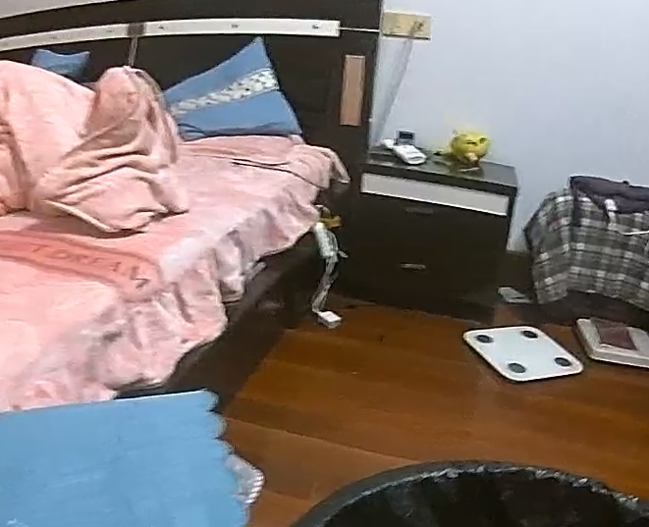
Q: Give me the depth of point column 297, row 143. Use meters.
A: 2.06 m
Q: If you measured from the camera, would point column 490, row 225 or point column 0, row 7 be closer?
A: point column 490, row 225
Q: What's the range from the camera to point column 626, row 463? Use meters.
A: 1.27 m
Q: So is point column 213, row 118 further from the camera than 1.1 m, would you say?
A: yes
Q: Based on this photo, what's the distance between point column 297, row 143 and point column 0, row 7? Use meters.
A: 1.76 m
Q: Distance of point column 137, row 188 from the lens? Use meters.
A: 1.15 m
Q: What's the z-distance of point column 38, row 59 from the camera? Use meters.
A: 2.36 m
